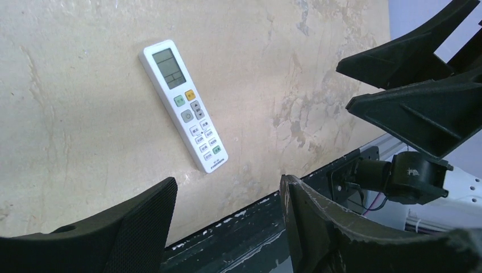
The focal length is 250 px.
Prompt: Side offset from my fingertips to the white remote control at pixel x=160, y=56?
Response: 7.6 cm left.

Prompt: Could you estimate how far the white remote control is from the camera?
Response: About 24.2 cm.

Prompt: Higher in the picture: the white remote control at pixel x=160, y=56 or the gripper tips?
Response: The white remote control at pixel x=160, y=56.

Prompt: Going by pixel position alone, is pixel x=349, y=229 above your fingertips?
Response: No.

